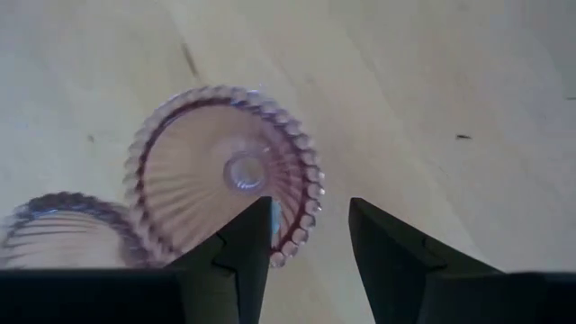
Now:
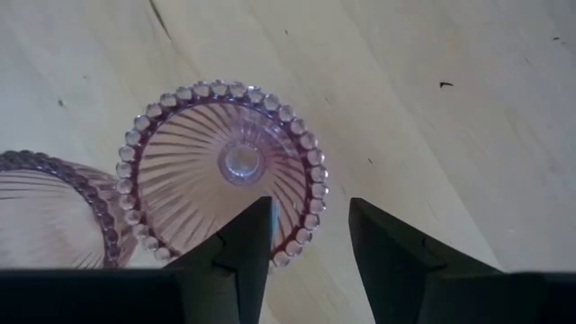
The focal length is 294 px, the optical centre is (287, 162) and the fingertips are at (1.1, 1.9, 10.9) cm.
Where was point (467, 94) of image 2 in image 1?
[482, 146]
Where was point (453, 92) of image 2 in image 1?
[469, 143]
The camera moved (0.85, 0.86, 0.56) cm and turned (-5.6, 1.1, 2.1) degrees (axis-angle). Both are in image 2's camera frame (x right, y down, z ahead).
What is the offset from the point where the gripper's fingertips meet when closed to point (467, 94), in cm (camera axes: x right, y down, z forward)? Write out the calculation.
In image 1: (482, 146)
Lens distortion: small
With the camera's turn undone = (482, 146) rotated by (5.6, -1.1, -2.1) degrees = (475, 110)
Parallax in y = 110 - 94 = 16 px
Pixels from centre = 110 - 162 = -52 px
Depth = (focal length · move down - pixels from centre · move ahead) / parallax = (294 · 0.86 - (-52) · 0.56) / 16 = (252.84 - (-29.12)) / 16 = 281.96 / 16 = 17.6 cm
Right of the camera = (x - centre x) · depth / focal length = (467 - 287) · 17.6 / 294 = 10.8 cm
Down from the camera = (y - centre y) · depth / focal length = (94 - 162) · 17.6 / 294 = -4.1 cm
From the fingertips = (right, down, depth) - fingertips = (10.8, -4.1, 17.6) - (1.1, 1.9, 10.9) = (9.7, -6.0, 6.7) cm
Between the fingers? no
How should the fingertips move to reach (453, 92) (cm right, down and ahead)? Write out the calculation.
In image 1: (469, 143)
Lens distortion: small
With the camera's turn undone = (469, 143) rotated by (5.6, -1.1, -2.1) degrees = (462, 108)
Parallax in y = 108 - 92 = 16 px
Pixels from centre = 108 - 162 = -54 px
Depth = (focal length · move down - pixels from centre · move ahead) / parallax = (294 · 0.86 - (-54) · 0.56) / 16 = (252.84 - (-30.24)) / 16 = 283.08 / 16 = 17.7 cm
Right of the camera = (x - centre x) · depth / focal length = (453 - 287) · 17.7 / 294 = 10.0 cm
Down from the camera = (y - centre y) · depth / focal length = (92 - 162) · 17.7 / 294 = -4.2 cm
From the fingertips = (right, down, depth) - fingertips = (10.0, -4.2, 17.7) - (1.1, 1.9, 10.9) = (8.9, -6.1, 6.8) cm
Between the fingers? no
